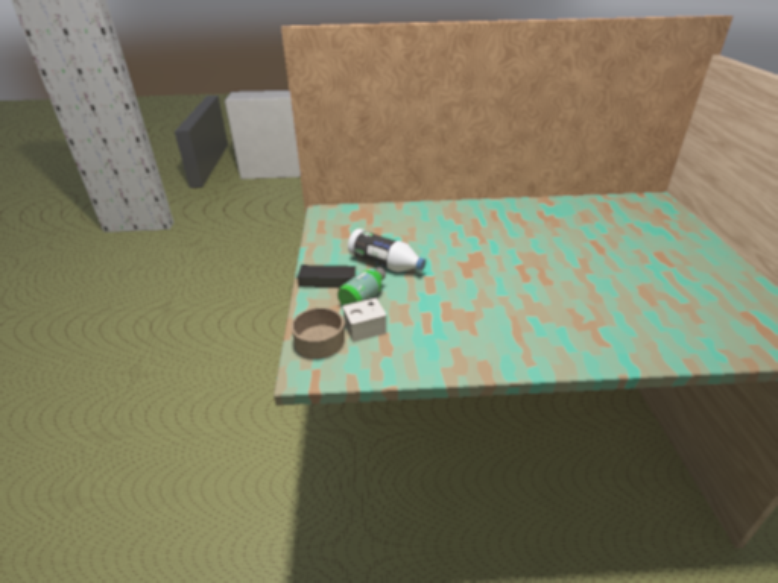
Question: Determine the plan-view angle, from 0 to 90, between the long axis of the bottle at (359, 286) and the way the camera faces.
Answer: 36°.

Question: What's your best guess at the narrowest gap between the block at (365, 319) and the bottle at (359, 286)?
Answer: 0.019 m.

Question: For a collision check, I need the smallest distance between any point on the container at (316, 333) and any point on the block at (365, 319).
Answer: 0.009 m.

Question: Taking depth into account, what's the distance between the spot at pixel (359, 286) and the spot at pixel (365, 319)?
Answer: 0.106 m.

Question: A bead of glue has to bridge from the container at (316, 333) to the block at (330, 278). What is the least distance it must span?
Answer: 0.131 m.

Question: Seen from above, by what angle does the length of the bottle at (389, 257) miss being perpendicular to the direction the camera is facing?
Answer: 33°.

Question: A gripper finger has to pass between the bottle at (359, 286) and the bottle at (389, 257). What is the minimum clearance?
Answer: 0.040 m.

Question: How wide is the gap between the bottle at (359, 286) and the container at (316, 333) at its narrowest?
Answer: 0.059 m.

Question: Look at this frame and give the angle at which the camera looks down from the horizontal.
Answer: 36°.

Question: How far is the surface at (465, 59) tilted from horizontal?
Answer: 90°.

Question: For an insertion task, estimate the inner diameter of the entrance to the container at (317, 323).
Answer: 0.095 m.

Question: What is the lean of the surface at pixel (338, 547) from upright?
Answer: 90°.

